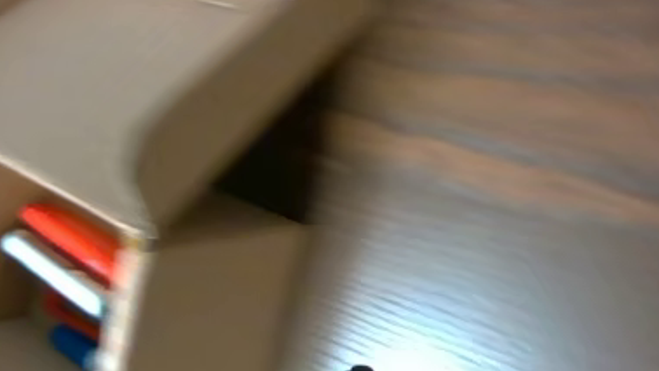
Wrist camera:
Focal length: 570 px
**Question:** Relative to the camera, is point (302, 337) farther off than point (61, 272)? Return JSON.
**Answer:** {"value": false}

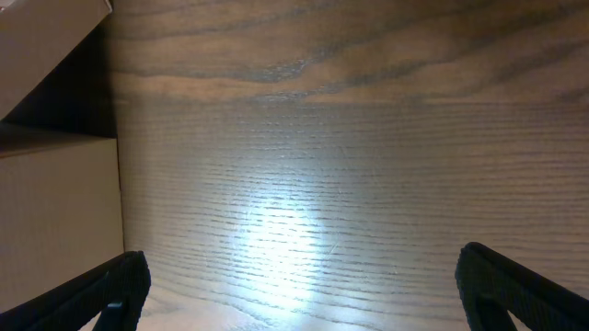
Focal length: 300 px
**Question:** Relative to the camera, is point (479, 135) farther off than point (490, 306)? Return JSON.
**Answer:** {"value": true}

